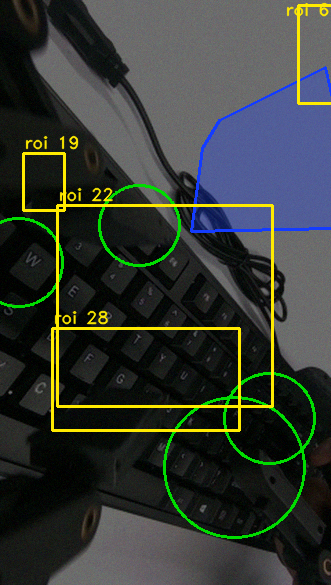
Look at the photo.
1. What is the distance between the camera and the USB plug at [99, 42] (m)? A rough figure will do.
0.12
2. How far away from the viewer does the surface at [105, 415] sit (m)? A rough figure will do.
0.08
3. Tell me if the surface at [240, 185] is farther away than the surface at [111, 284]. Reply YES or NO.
YES
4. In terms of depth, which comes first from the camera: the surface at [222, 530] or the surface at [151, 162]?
surface at [151, 162]
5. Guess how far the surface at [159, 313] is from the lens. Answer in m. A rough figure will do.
0.15
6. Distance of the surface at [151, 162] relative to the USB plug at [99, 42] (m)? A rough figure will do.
0.05
